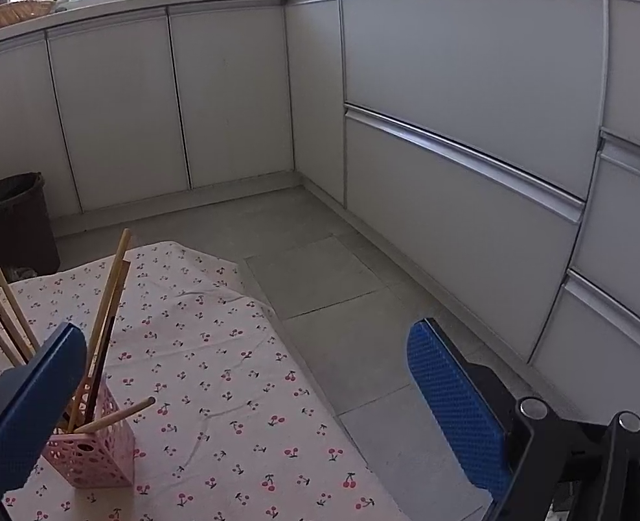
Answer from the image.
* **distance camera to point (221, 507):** 12.3 inches
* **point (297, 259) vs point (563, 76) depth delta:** 27.2 inches
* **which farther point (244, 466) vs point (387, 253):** point (387, 253)
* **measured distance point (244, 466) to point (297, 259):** 32.2 inches
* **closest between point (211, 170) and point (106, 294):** point (106, 294)
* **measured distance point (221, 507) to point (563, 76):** 26.2 inches
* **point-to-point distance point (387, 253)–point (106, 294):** 36.1 inches
